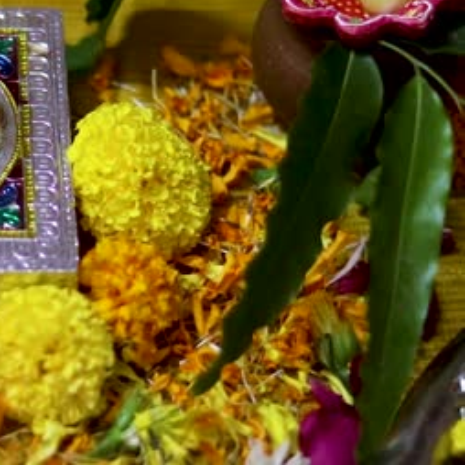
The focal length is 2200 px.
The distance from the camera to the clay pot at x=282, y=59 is 913 mm.
